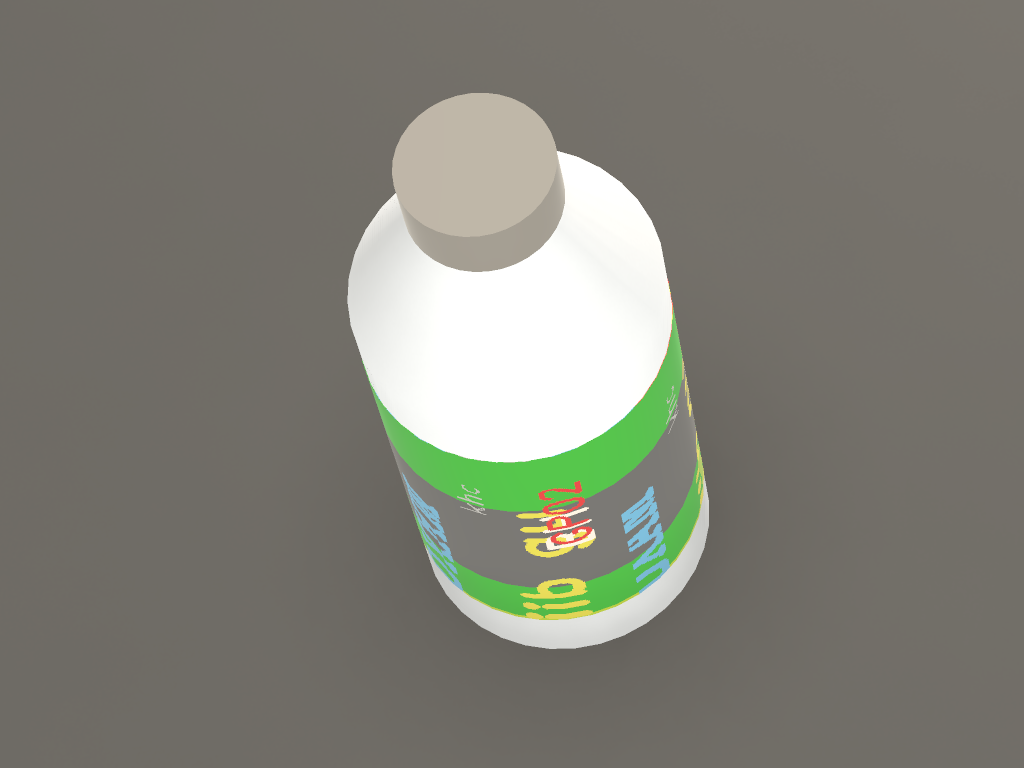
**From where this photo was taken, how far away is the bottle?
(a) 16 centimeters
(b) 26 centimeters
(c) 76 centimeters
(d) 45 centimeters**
(c)

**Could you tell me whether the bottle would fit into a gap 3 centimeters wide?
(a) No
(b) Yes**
(a)

